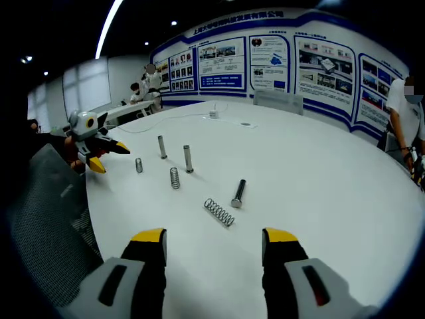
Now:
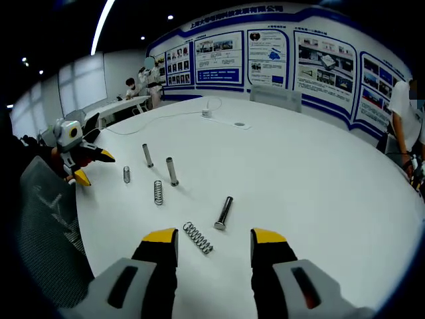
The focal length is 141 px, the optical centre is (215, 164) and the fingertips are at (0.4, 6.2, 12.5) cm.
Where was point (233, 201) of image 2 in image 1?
[246, 184]
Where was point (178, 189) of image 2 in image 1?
[193, 176]
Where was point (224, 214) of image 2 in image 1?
[239, 193]
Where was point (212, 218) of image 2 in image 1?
[228, 197]
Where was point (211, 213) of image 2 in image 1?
[227, 194]
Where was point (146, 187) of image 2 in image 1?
[160, 175]
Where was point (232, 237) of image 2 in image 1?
[248, 213]
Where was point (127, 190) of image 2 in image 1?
[140, 179]
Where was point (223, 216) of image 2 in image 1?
[238, 194]
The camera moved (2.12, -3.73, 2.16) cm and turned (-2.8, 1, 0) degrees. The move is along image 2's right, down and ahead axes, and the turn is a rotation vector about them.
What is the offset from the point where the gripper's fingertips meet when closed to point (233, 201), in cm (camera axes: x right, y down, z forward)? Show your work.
Match in image 1: (246, 184)
Lens distortion: small
Without the rotation = (246, 184) rotated by (2.8, -1, 0) degrees = (243, 177)
Disparity in y = 177 - 201 = -24 px
Pixels from centre = 177 - 164 = 13 px
Depth = (focal length * move down - pixels from centre * move ahead) / disparity = (141 * (-3.73) - 13 * 2.16) / (-24) = (-525.93 - 28.08) / (-24) = -554.01 / (-24) = 23.1 cm
Right of the camera: about 3.1 cm
Down from the camera: about 6.3 cm
Offset = (right, down, depth) - fingertips = (3.1, 6.3, 23.1) - (0.4, 6.2, 12.5) = (2.7, 0.1, 10.6) cm
If I closed now, would that point be between the fingertips? no
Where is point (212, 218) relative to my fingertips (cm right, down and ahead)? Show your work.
Match in image 1: (228, 197)
Lens distortion: small
Without the rotation = (228, 197) rotated by (2.8, -1, 0) degrees = (225, 190)
Disparity in y = 190 - 218 = -28 px
Pixels from centre = 190 - 164 = 26 px
Depth = (focal length * move down - pixels from centre * move ahead) / disparity = (141 * (-3.73) - 26 * 2.16) / (-28) = (-525.93 - 56.16) / (-28) = -582.09 / (-28) = 20.8 cm
Right of the camera: about -0.4 cm
Down from the camera: about 8.4 cm
Offset = (right, down, depth) - fingertips = (-0.4, 8.4, 20.8) - (0.4, 6.2, 12.5) = (-0.8, 2.2, 8.3) cm
If I closed now, would that point be between the fingertips? no
